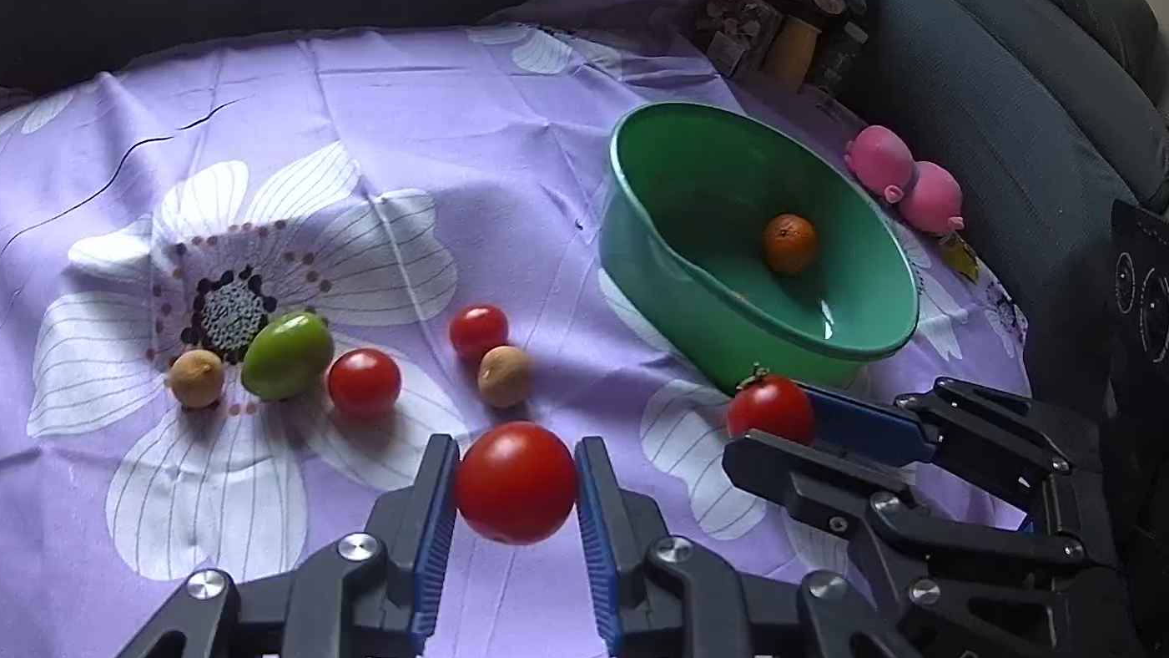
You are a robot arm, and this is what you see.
Operator: If the camera's view of one object were obstructed by the other after lining them up, which would be getting obstructed, the red tomato seen at (514, 487) or the small dark red fruit seen at (477, 329)?
Robot: the small dark red fruit
Operator: An arrow in the image starts at the red tomato seen at (514, 487) and ends at the green fruit seen at (292, 351). Ignoring vertical movement, which way does it point, left or right?
Robot: left
Operator: Which of the green fruit seen at (292, 351) or the red tomato seen at (514, 487) would a right-to-left scan of the image pass over first?
Robot: the red tomato
Operator: To focus on the red tomato seen at (514, 487) instead of the small dark red fruit seen at (477, 329), should a photographer set the lens nearer or farther?
Robot: nearer
Operator: Cutting away the image from the top down, is the small dark red fruit seen at (477, 329) gone before the red tomato seen at (514, 487)?
Robot: yes
